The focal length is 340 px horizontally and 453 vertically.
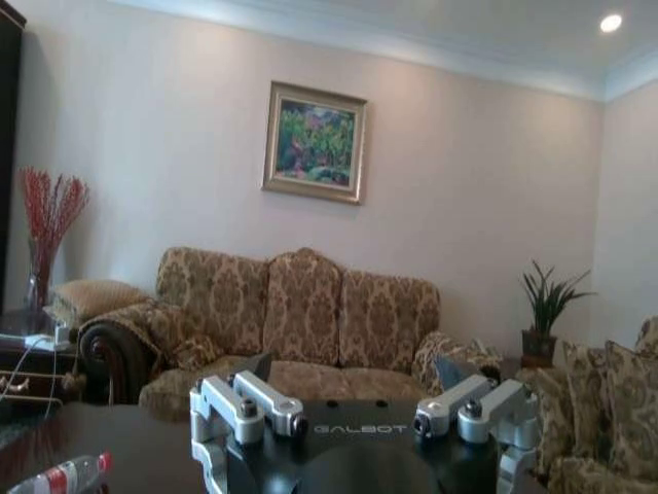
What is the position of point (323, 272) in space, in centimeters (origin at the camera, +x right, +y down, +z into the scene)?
(-7.8, 11.6, 249.2)

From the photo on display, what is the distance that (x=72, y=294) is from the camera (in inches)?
80.90

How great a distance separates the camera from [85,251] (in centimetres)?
250.8

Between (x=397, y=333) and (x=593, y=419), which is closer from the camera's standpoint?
(x=593, y=419)

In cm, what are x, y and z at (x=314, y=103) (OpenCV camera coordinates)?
(-16.1, -90.0, 271.9)

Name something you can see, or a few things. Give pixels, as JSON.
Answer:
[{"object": "bottle", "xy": [57, 480]}]

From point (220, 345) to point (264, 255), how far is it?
655 millimetres

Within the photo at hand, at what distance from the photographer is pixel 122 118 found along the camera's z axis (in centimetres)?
254.7

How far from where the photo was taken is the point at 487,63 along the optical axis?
9.517 feet

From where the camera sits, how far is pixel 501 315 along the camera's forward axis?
9.597ft

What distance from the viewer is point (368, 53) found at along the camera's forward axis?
2788 millimetres

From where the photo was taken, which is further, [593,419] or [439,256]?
[439,256]

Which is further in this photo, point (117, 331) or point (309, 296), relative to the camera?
point (309, 296)

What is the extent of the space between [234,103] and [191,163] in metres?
0.491

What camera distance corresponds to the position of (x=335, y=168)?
108.72 inches

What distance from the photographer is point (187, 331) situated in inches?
78.55

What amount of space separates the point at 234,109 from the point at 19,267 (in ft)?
5.931

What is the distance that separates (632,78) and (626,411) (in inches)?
98.20
